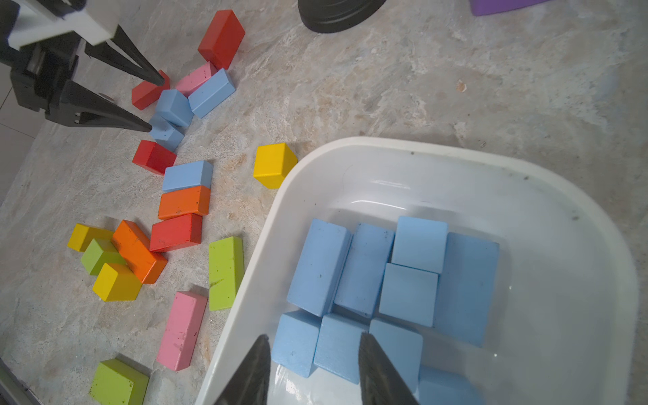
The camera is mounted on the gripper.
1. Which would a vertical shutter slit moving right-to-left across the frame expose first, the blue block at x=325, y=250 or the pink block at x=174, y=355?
the blue block
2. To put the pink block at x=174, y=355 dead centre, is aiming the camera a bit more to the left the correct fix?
yes
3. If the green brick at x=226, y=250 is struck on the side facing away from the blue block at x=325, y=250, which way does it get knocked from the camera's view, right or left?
right
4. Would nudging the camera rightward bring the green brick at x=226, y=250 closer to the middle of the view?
no
